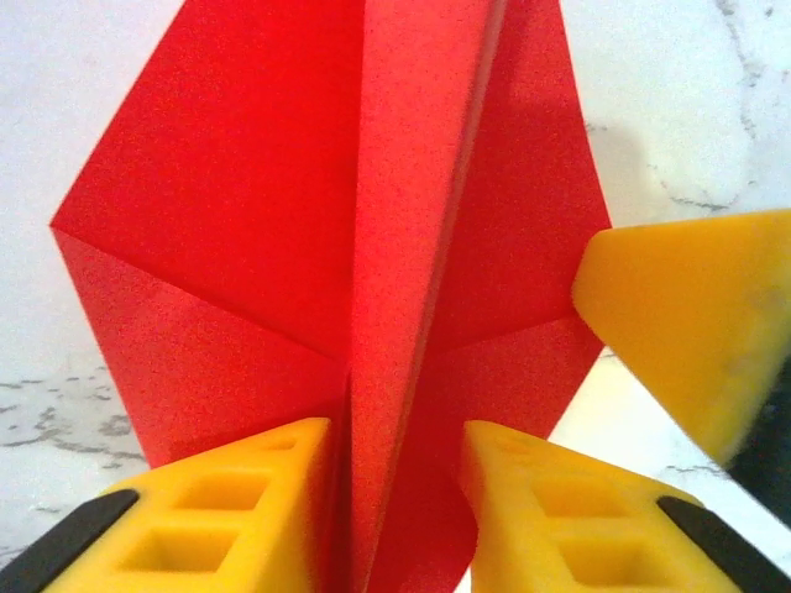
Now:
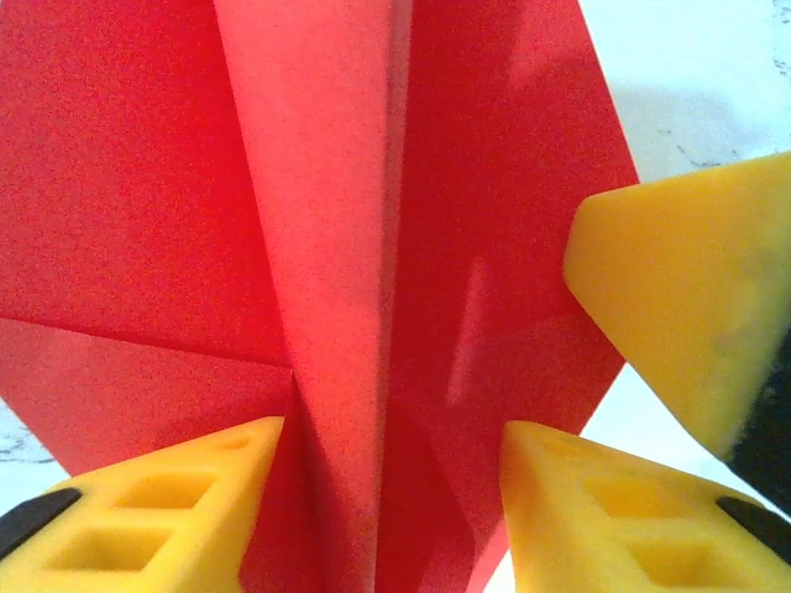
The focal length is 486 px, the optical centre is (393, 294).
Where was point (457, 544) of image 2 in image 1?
[437, 544]
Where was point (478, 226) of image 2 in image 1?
[489, 234]
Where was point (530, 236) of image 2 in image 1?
[534, 249]
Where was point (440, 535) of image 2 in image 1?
[422, 535]
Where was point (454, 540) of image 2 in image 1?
[434, 541]
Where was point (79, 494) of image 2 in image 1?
on the gripper
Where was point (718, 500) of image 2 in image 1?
on the gripper
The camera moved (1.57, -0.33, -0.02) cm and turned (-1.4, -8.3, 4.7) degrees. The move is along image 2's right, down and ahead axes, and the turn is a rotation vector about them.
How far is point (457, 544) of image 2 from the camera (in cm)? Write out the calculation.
In image 1: (437, 544)
Lens distortion: small
Without the rotation = (437, 544) rotated by (1.4, 8.3, -4.7) degrees = (529, 528)
Disparity in x = 529 - 457 = 72 px
Pixels from centre = 529 - 393 = 136 px
Depth = (focal length × move right - pixels from centre × move ahead) / disparity = (486 × 1.57 - 136 × (-0.02)) / 72 = (763.02 - (-2.72)) / 72 = 765.74 / 72 = 10.6 cm
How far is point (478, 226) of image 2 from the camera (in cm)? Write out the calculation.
In image 1: (489, 234)
Lens distortion: small
Without the rotation = (489, 234) rotated by (1.4, 8.3, -4.7) degrees = (559, 208)
Disparity in x = 559 - 478 = 81 px
Pixels from centre = 559 - 393 = 166 px
Depth = (focal length × move right - pixels from centre × move ahead) / disparity = (486 × 1.57 - 166 × (-0.02)) / 81 = (763.02 - (-3.32)) / 81 = 766.34 / 81 = 9.5 cm
